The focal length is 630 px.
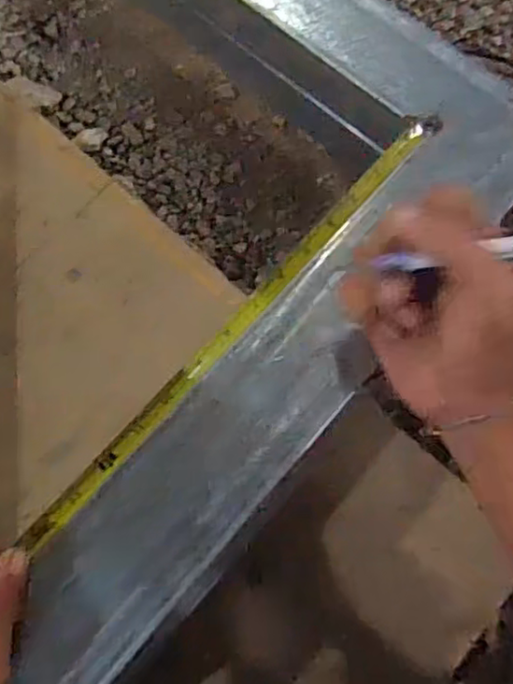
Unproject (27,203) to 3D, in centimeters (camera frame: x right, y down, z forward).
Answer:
(-22.3, -13.5, 58.1)

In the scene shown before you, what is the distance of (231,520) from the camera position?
373mm

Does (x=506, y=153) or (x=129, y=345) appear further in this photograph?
(x=129, y=345)

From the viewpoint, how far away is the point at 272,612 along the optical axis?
1.729 ft

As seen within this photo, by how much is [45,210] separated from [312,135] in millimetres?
288

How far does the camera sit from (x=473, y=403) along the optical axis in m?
0.34

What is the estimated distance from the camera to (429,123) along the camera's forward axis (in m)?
0.44

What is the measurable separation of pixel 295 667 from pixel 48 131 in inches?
20.50

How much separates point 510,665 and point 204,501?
1.129 feet

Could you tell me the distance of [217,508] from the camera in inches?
14.72

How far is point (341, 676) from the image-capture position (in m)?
0.53

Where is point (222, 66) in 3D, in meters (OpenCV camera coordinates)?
(-0.037, -0.308, 0.667)

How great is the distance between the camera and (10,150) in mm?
593

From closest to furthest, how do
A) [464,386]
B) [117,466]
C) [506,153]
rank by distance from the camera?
[464,386], [117,466], [506,153]

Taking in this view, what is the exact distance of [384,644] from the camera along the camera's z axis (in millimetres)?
539

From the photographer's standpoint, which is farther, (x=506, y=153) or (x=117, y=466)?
(x=506, y=153)

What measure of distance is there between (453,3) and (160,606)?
69.5cm

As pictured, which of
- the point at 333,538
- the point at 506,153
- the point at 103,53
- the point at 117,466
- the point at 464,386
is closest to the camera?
the point at 464,386

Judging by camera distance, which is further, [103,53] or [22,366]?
[103,53]

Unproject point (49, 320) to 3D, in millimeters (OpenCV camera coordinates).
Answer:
(-191, -20, 566)

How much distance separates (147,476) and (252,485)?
0.201ft

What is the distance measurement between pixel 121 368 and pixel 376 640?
0.29 m

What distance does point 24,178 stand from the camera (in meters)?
0.59
